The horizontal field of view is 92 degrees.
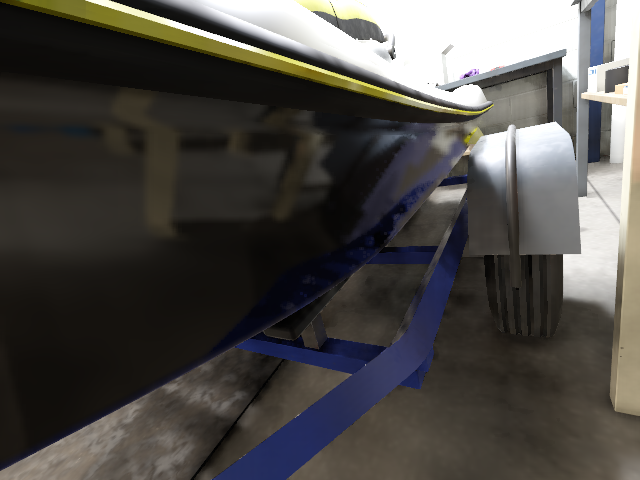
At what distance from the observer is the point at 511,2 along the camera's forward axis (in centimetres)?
230.8

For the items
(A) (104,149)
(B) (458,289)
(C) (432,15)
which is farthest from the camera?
(C) (432,15)

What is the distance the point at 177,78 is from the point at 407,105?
0.281 metres

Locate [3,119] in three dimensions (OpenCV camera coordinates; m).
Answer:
(-0.123, -0.047, 0.120)

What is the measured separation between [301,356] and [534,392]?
545 millimetres

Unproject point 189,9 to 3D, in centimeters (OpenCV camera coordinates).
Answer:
(-5.6, -9.9, 13.3)

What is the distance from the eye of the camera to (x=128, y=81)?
0.126m

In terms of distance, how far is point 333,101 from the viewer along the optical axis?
0.232 metres

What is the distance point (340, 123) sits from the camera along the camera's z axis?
0.309m

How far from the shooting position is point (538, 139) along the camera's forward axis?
2.133 ft

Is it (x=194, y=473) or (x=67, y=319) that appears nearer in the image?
(x=67, y=319)

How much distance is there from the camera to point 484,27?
2439 mm

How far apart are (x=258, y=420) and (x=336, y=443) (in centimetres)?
23.5

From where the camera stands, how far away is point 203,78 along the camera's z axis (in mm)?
145

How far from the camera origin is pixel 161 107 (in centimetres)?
16.3

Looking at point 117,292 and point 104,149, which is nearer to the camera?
point 104,149

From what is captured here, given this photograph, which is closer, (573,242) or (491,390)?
(573,242)

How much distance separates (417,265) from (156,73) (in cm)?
143.2

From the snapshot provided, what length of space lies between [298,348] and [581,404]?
0.619 metres

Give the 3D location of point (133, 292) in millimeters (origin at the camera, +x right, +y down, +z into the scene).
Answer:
(-122, 34, 201)

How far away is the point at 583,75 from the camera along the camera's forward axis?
1544 millimetres

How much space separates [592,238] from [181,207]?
5.386 ft

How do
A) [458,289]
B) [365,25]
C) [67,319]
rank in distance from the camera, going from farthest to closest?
1. [365,25]
2. [458,289]
3. [67,319]
